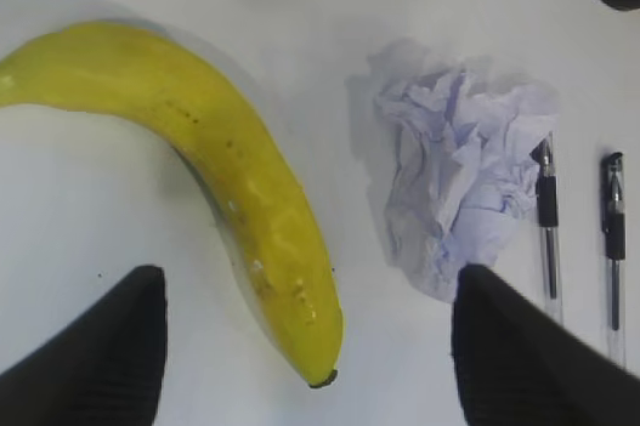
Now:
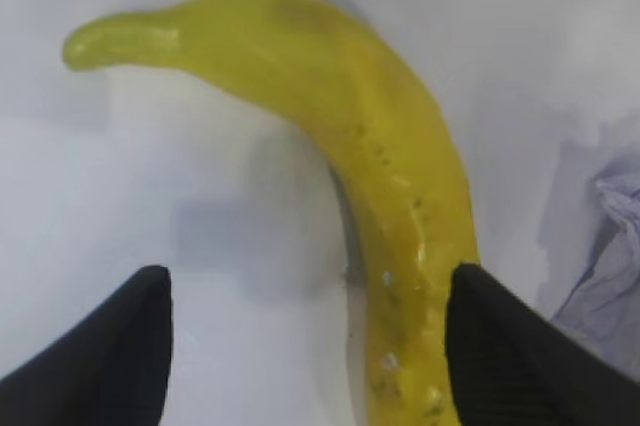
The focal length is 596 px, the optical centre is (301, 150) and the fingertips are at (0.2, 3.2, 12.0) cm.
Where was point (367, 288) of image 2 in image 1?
[227, 221]
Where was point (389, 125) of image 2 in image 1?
[186, 95]
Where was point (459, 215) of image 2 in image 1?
[263, 144]
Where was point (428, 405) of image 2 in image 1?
[292, 287]
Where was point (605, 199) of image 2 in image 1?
[383, 109]
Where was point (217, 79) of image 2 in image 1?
[55, 101]
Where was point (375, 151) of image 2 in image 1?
[184, 115]
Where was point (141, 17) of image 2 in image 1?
out of view
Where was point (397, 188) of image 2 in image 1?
[210, 137]
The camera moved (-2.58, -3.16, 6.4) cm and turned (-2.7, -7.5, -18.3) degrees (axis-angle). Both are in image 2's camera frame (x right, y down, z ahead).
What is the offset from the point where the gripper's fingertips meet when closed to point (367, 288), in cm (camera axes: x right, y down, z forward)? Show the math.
Same point in image 1: (227, 221)
Lens distortion: small
Without the rotation = (227, 221) rotated by (2.7, 7.5, 18.3) degrees = (290, 178)
Shift in y = 178 - 288 = -110 px
Pixels from centre = 178 - 150 = 28 px
Depth = (focal length * move down - pixels from centre * move ahead) / shift = (596 * (-3.16) - 28 * 6.4) / (-110) = (-1883.36 - 179.2) / (-110) = -2062.56 / (-110) = 18.8 cm
Right of the camera = (x - centre x) * depth / focal length = (367 - 301) * 18.8 / 596 = 2.1 cm
Down from the camera = (y - centre y) * depth / focal length = (288 - 150) * 18.8 / 596 = 4.4 cm
From the fingertips = (right, down, depth) - fingertips = (2.1, 4.4, 18.8) - (0.2, 3.2, 12.0) = (1.9, 1.2, 6.8) cm
Between the fingers? no
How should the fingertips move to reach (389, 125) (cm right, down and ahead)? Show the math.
Same point in image 1: (186, 95)
Lens distortion: small
Without the rotation = (186, 95) rotated by (2.7, 7.5, 18.3) degrees = (291, 47)
Shift in x = 291 - 389 = -98 px
Pixels from centre = 291 - 301 = -10 px
Depth = (focal length * move right - pixels from centre * move ahead) / shift = (596 * (-2.58) - (-10) * 6.4) / (-98) = (-1537.68 - (-64)) / (-98) = -1473.68 / (-98) = 15.0 cm
Right of the camera = (x - centre x) * depth / focal length = (389 - 301) * 15.0 / 596 = 2.2 cm
Down from the camera = (y - centre y) * depth / focal length = (125 - 150) * 15.0 / 596 = -0.6 cm
From the fingertips = (right, down, depth) - fingertips = (2.2, -0.6, 15.0) - (0.2, 3.2, 12.0) = (2.0, -3.8, 3.0) cm
Between the fingers? no
